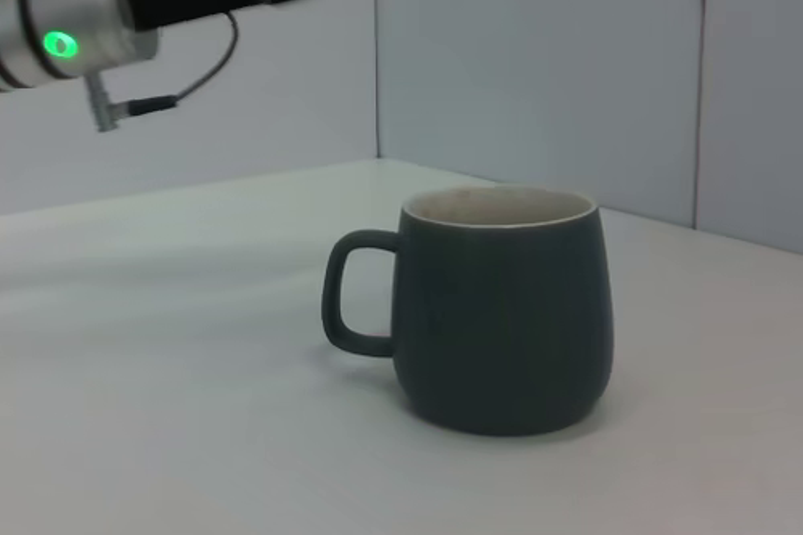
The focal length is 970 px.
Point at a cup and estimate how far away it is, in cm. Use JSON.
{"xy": [498, 346], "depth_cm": 38.0}
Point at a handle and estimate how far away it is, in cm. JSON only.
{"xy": [358, 344], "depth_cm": 44.3}
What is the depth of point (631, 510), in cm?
33.4
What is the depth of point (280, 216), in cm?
77.5
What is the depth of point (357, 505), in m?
0.34
